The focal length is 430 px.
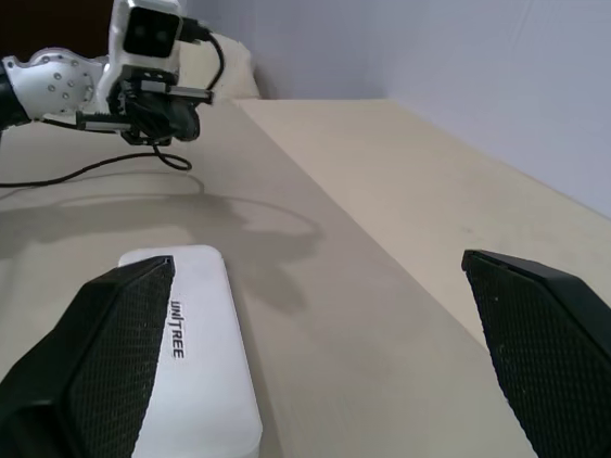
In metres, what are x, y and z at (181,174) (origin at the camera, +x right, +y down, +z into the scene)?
(-0.150, -0.066, 0.514)

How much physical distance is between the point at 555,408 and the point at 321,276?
1.077ft

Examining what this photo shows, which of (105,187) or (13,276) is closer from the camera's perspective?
(13,276)

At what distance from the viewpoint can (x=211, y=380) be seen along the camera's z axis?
0.27 m

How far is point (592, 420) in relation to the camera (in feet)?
0.21

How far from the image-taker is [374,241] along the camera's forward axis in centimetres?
46.5

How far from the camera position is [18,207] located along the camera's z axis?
15.97 inches

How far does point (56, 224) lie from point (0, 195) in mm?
79

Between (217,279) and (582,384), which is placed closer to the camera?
(582,384)

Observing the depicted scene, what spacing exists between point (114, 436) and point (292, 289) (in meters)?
0.31

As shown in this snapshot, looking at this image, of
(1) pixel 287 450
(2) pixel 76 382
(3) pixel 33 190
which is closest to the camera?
(2) pixel 76 382

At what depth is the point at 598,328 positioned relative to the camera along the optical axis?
6.7 centimetres

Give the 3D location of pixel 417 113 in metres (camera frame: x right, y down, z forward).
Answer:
(0.226, -0.234, 0.883)

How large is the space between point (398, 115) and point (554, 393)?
857 mm

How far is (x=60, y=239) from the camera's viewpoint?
37.9 cm

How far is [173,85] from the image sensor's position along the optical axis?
35.0cm

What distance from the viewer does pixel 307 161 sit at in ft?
2.03

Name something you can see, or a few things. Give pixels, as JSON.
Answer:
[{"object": "case", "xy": [190, 371]}]
